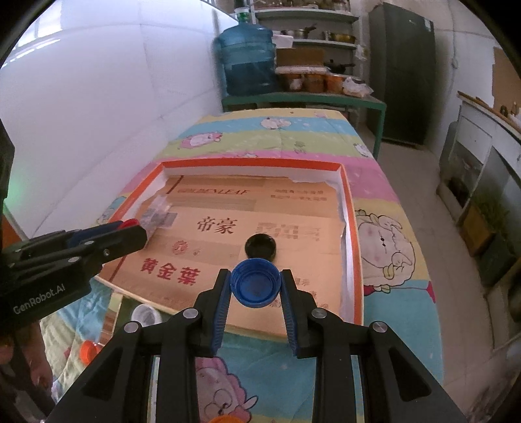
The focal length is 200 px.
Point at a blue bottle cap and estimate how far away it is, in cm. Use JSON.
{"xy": [256, 285], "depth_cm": 12.2}
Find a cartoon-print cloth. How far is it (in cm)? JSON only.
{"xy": [384, 260], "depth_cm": 18.0}
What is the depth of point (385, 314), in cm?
14.0
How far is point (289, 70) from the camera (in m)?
0.761
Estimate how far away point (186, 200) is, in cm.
27.2
